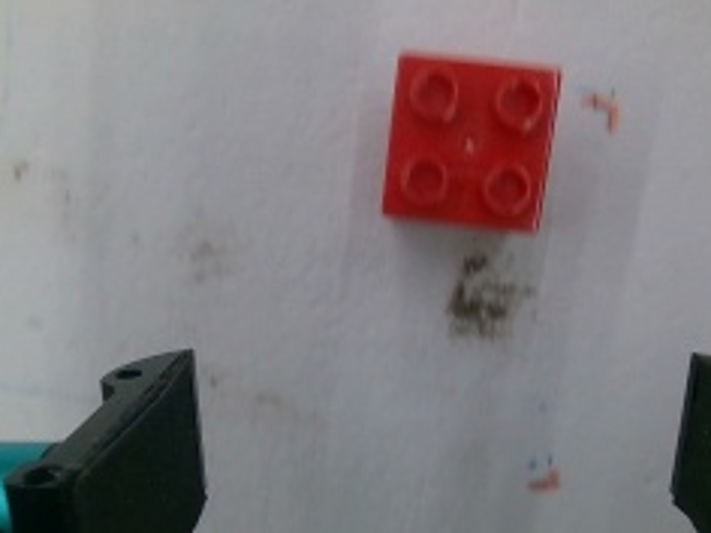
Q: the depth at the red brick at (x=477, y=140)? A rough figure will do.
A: Approx. 0.15 m
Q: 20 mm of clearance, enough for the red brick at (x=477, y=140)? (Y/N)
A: N
